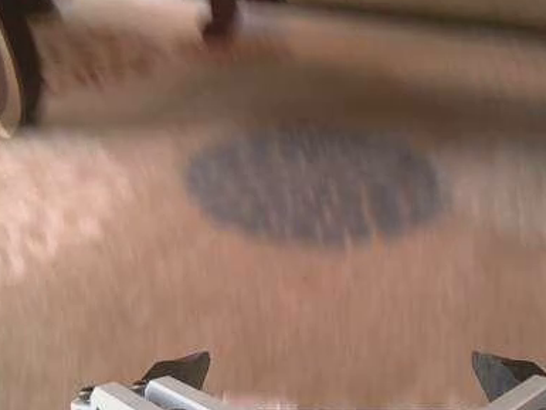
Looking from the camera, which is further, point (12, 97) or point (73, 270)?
point (12, 97)

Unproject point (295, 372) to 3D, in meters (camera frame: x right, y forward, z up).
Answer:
(0.020, 0.474, -0.145)

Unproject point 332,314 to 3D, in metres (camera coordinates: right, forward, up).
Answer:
(0.059, 0.537, -0.107)

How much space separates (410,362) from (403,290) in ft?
0.35

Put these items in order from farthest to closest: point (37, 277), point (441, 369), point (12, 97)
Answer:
point (12, 97), point (37, 277), point (441, 369)

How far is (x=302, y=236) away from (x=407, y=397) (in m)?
0.26

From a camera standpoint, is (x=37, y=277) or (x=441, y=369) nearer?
(x=441, y=369)

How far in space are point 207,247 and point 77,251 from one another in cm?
14.4

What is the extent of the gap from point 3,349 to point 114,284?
0.12 m

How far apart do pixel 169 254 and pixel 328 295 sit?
0.616 feet

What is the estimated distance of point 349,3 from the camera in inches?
70.52

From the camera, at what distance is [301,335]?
511 millimetres

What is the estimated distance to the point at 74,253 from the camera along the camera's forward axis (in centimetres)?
63.0

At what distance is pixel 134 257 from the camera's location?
62.3cm

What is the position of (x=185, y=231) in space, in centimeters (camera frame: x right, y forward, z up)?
(-10.4, 67.1, -3.3)

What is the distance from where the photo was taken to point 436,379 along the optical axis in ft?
1.52

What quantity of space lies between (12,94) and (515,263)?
0.77m

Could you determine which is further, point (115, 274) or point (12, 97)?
point (12, 97)

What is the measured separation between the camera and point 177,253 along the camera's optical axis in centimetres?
63.1

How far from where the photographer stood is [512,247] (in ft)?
2.12

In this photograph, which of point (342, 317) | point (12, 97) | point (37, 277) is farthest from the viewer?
point (12, 97)

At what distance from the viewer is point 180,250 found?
63.4 cm

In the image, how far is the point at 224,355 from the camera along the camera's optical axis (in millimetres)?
485
